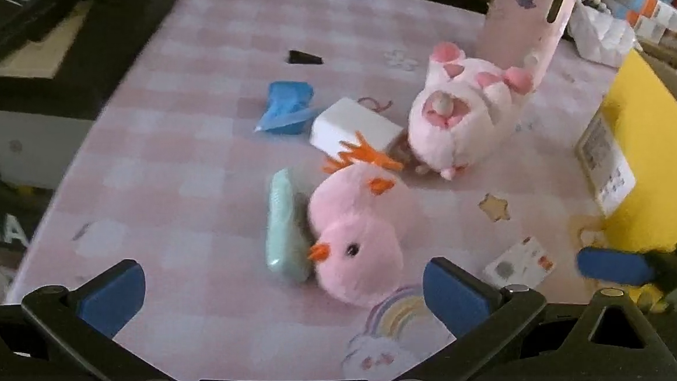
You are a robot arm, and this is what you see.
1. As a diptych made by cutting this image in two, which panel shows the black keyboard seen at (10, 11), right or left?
left
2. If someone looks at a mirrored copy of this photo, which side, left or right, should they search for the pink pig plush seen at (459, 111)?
left
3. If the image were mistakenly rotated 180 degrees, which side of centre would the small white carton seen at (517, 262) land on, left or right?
left
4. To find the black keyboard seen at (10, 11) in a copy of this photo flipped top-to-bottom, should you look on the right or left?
left
